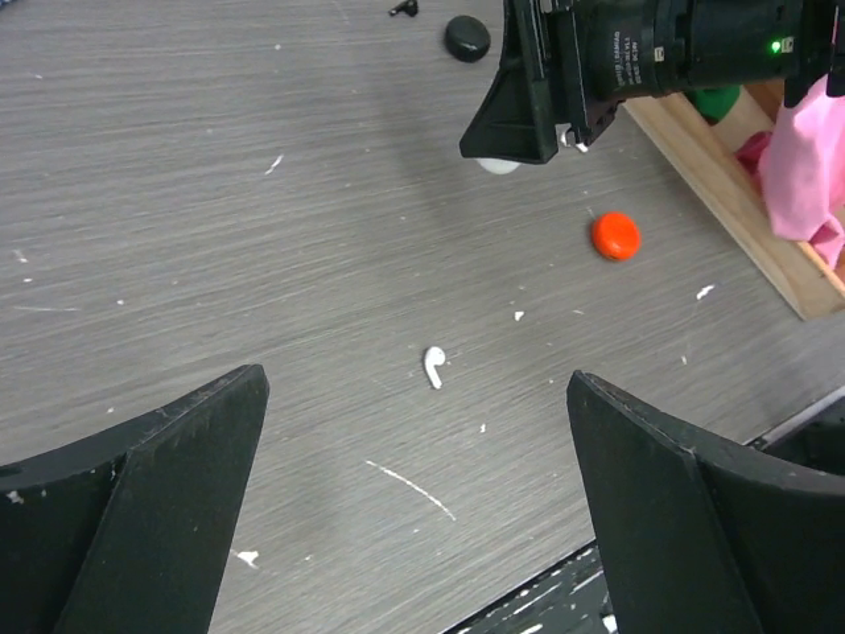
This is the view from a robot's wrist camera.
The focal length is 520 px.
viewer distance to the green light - 246 mm
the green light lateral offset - 171 mm to the right
